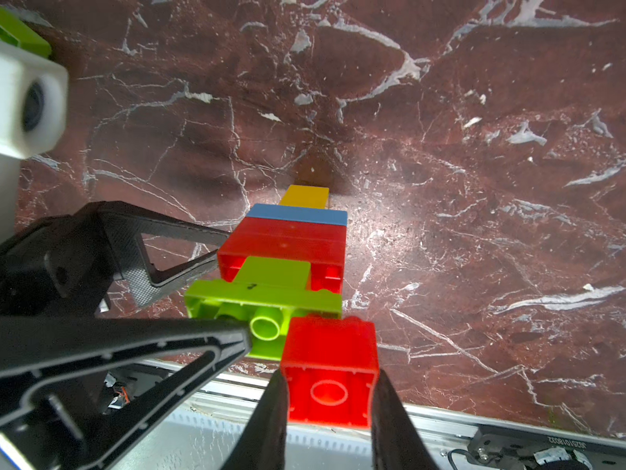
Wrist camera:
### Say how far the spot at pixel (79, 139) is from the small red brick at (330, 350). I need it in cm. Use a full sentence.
Measured point to point, the spot at pixel (79, 139) and the small red brick at (330, 350) are 26.8 cm apart.

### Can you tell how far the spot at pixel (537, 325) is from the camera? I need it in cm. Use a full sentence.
The depth of the spot at pixel (537, 325) is 24.6 cm.

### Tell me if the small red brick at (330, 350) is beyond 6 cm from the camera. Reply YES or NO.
YES.

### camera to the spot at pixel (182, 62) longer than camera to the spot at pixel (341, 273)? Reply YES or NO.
YES.

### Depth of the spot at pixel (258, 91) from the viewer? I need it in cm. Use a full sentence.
Seen from the camera, the spot at pixel (258, 91) lies at a depth of 19.0 cm.

